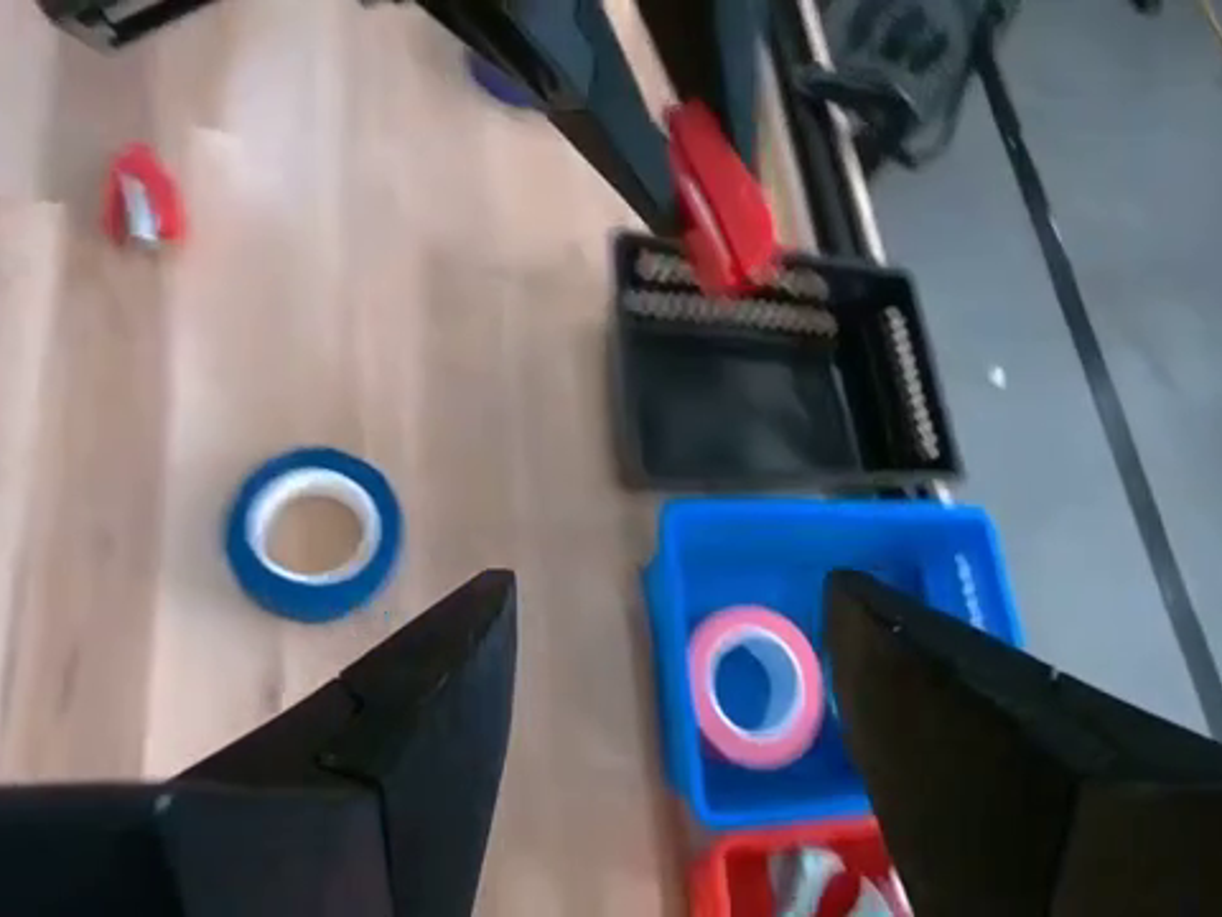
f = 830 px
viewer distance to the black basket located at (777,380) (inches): 16
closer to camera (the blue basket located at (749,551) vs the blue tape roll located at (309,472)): blue tape roll
